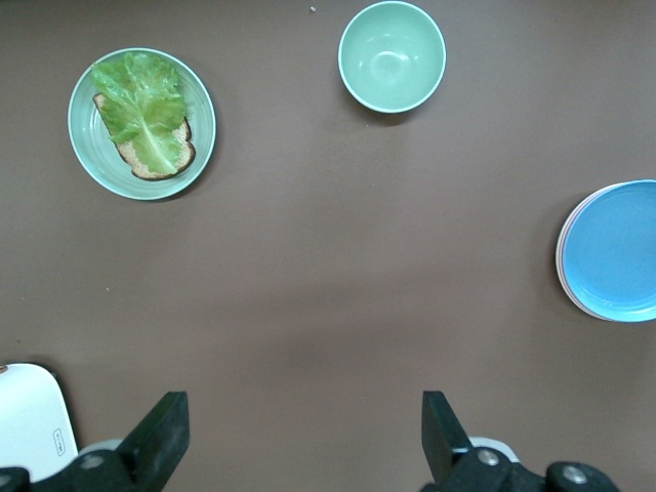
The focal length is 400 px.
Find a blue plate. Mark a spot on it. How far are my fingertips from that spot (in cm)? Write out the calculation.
Where the fingertips would meet: at (306, 400), depth ≈ 16.4 cm
Blue plate: at (609, 245), depth ≈ 56.4 cm
Forward = object depth - fingertip depth = 56.4 - 16.4 = 40.0 cm
Right of the fingertips ≈ 40.8 cm
Down from the fingertips ≈ -6.9 cm
Total distance = sqrt(forward^2 + right^2 + down^2) = sqrt(40.0^2 + 40.8^2 + (-6.9)^2) = 57.6 cm
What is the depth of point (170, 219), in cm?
57.2
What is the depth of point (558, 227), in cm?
57.0
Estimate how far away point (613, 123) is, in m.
0.55
